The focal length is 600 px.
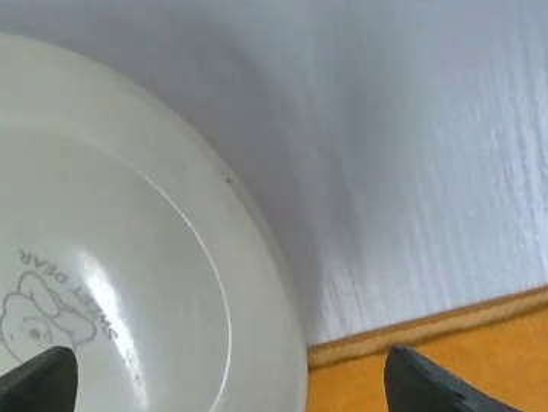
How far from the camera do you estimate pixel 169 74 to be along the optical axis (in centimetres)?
18.5

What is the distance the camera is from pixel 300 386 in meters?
0.203

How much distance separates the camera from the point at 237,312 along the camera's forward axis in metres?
0.201

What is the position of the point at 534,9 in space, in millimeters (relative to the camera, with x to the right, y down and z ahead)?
(68, -51, 166)

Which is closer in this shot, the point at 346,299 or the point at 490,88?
the point at 490,88

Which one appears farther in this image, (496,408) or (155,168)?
(155,168)

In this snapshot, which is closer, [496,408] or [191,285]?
[496,408]

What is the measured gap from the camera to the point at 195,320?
20.5 cm

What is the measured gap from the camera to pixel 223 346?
206 mm

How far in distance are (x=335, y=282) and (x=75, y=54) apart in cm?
10.8

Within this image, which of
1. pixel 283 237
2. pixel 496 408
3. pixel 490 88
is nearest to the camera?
pixel 496 408

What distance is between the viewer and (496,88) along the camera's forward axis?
17.2 centimetres

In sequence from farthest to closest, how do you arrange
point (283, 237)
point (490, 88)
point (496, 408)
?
point (283, 237) > point (490, 88) > point (496, 408)

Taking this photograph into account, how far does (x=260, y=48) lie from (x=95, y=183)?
69 mm

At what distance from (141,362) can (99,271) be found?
0.122 ft

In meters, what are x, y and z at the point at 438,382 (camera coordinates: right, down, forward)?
(0.032, 0.034, 0.115)

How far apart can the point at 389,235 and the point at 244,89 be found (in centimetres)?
6.2

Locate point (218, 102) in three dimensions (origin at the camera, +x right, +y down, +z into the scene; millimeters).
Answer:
(-17, -31, 185)

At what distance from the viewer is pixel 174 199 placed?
195 mm

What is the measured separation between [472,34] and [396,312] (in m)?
0.084

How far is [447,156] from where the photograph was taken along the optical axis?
0.585ft

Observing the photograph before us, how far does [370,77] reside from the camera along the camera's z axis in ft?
0.579
